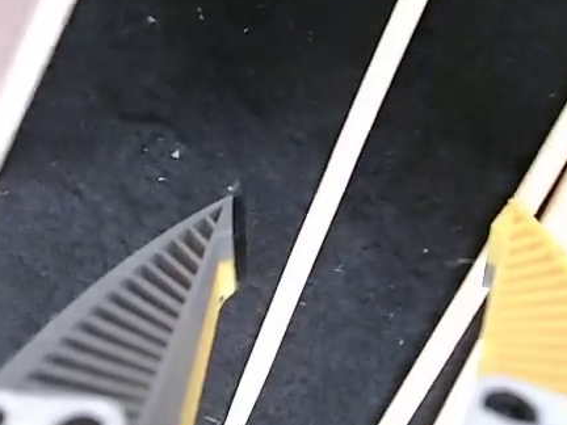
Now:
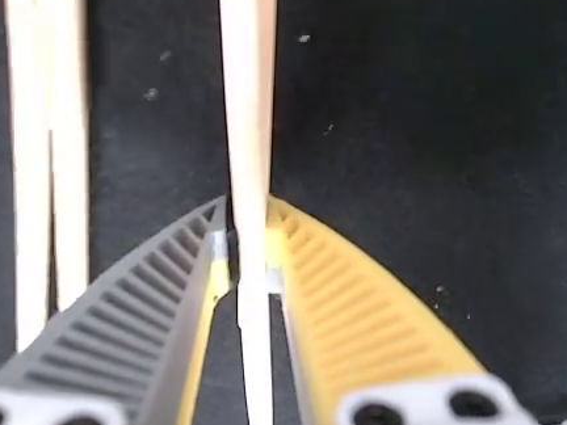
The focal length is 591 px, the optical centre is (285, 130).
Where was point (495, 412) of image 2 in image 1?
on the gripper
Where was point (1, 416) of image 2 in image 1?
on the gripper
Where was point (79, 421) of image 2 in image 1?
on the gripper
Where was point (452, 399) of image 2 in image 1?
on the gripper
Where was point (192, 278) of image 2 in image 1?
on the gripper
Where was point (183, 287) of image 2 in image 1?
on the gripper
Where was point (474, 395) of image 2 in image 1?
on the gripper
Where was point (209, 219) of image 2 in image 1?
on the gripper
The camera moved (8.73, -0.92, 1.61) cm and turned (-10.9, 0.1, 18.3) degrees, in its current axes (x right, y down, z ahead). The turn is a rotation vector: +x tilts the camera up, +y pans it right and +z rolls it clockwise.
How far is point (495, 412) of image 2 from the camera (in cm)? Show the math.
Same point in image 1: it moves with the camera, so can't triangulate
Depth ≈ 7.4 cm
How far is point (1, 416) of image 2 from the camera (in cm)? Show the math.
Same point in image 1: it moves with the camera, so can't triangulate
Depth ≈ 7.1 cm
